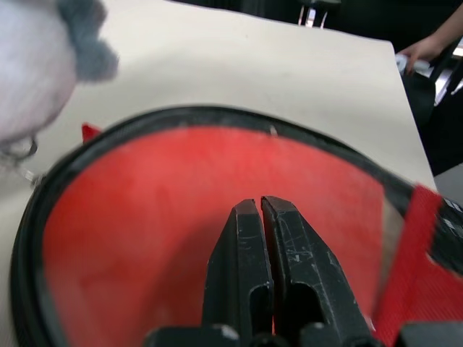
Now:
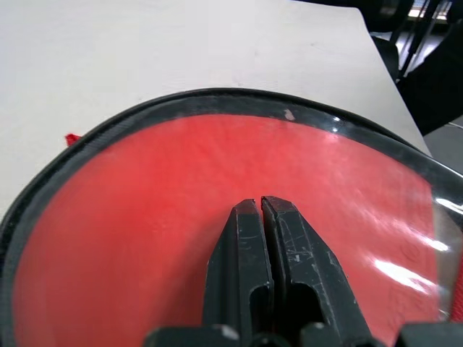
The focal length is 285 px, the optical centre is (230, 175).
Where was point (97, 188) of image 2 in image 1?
[149, 168]
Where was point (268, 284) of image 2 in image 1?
on the gripper
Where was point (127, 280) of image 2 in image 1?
[166, 238]
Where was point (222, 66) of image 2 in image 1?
[259, 84]
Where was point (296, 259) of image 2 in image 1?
on the gripper
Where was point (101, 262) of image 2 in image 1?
[147, 222]
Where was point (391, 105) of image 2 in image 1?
[409, 136]
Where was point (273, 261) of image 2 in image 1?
on the gripper
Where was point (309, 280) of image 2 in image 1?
on the gripper
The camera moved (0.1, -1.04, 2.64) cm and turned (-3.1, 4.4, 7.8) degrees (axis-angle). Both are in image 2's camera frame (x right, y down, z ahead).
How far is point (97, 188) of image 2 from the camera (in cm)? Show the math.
Same point in image 1: (149, 168)
Lens distortion: small
Corrected for the turn = (149, 168) rotated by (3.1, -4.4, -7.8) degrees = (123, 165)
Disparity in x = 123 - 97 = 26 px
Pixels from centre = 123 - 230 = -107 px
Depth = (focal length × move right - pixels from centre × move ahead) / disparity = (285 × 0.1 - (-107) × 2.64) / 26 = (28.5 - (-282.48)) / 26 = 310.98 / 26 = 12.0 cm
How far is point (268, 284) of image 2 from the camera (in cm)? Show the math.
Same point in image 1: it moves with the camera, so can't triangulate
Depth ≈ 6.0 cm
